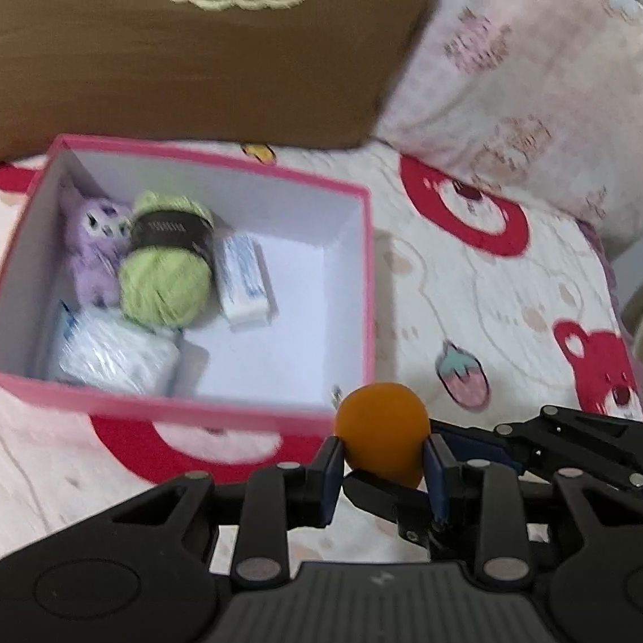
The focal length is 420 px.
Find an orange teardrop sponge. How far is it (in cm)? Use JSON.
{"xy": [381, 433], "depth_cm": 14.6}
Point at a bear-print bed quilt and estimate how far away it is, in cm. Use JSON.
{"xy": [489, 317], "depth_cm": 52.6}
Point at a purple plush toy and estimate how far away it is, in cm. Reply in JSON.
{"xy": [93, 249], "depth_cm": 29.9}
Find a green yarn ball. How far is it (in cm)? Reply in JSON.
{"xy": [164, 283], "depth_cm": 29.9}
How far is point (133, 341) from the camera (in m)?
0.299
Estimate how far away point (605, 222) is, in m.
0.688
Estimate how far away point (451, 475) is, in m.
0.109
